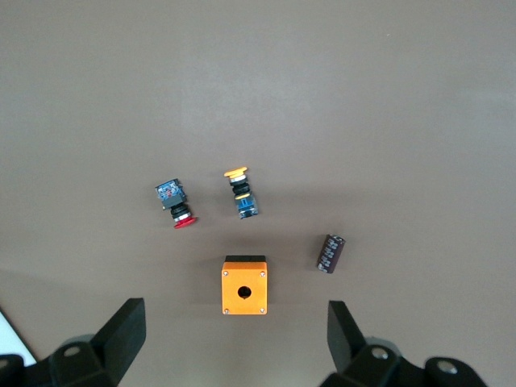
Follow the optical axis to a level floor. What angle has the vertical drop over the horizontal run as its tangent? Roughly 80°.
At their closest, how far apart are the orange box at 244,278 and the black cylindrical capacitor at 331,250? Roughly 8.9 cm.
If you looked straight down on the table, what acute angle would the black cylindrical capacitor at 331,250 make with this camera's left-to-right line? Roughly 67°.
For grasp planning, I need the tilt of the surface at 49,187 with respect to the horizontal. Roughly 0°.
